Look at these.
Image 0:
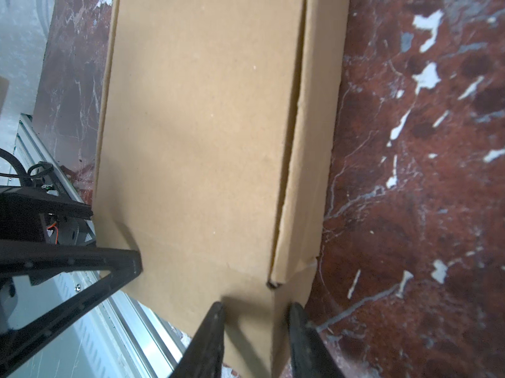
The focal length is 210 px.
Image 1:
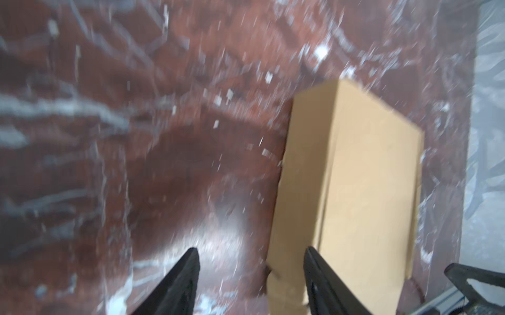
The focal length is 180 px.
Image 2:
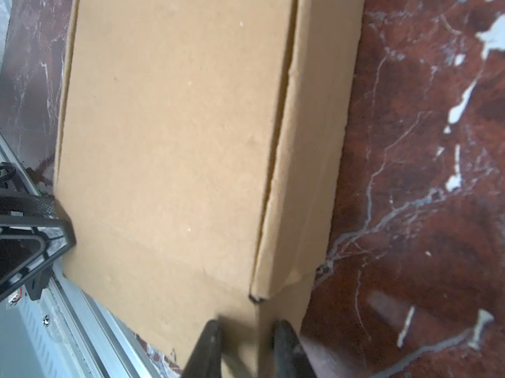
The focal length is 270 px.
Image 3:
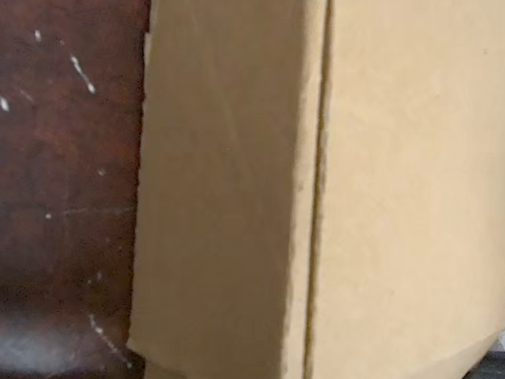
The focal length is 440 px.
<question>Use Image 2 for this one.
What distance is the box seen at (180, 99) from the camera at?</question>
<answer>About 10.1 cm.</answer>
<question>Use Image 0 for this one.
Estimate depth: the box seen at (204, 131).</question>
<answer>The box seen at (204, 131) sits about 10.0 cm away.</answer>
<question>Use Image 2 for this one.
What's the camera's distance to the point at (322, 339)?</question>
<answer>Looks like 12.3 cm.</answer>
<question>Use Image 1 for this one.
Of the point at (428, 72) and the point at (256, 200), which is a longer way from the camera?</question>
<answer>The more distant is the point at (428, 72).</answer>
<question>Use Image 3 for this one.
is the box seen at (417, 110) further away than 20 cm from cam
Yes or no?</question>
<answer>no</answer>
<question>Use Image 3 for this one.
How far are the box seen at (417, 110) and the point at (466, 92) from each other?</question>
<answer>Roughly 3.9 cm.</answer>
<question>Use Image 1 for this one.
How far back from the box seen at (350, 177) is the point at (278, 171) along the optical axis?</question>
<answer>About 3.0 cm further away.</answer>
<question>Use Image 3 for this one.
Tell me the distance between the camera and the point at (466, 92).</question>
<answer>Roughly 13.9 cm.</answer>
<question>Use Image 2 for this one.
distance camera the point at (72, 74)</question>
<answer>Somewhere near 14.2 cm.</answer>
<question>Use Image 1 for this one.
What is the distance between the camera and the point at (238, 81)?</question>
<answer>Approximately 14.7 cm.</answer>
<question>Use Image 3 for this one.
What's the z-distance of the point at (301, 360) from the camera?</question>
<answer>The camera is 7.8 cm from the point at (301, 360).</answer>
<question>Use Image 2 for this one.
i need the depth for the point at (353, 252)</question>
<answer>About 11.5 cm.</answer>
